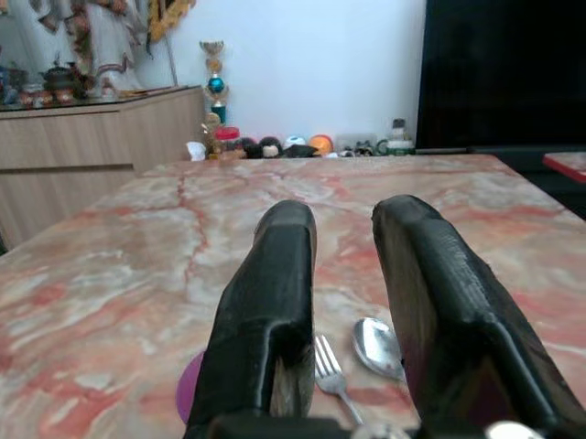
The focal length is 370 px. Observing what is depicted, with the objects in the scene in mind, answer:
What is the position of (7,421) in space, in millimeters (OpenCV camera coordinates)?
(-204, 147, 261)

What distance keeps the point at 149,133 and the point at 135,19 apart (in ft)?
1.583

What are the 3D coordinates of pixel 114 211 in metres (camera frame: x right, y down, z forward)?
(-0.318, -0.006, 0.650)

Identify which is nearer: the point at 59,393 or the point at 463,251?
the point at 463,251

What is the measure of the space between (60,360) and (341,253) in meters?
0.305

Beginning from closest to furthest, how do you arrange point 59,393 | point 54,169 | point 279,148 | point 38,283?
point 59,393, point 38,283, point 54,169, point 279,148

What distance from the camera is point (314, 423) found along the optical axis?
0.178ft

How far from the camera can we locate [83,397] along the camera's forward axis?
0.903 ft

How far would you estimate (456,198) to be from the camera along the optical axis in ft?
2.006

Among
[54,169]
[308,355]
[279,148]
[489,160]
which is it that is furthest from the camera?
[279,148]

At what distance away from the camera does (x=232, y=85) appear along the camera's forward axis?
4.482 feet

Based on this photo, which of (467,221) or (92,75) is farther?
(92,75)

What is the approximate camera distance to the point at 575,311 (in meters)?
0.332

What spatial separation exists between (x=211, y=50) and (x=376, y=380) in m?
1.298

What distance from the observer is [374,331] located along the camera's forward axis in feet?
0.966

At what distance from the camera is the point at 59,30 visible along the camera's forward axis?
117.0cm

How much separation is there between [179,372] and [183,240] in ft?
0.809

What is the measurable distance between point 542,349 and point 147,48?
1.543m

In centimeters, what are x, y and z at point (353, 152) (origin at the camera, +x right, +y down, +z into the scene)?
(22.1, -23.0, 134.4)

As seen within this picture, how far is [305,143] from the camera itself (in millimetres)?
1419

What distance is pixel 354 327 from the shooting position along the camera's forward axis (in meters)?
0.302

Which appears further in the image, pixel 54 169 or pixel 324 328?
pixel 54 169

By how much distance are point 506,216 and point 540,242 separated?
88mm
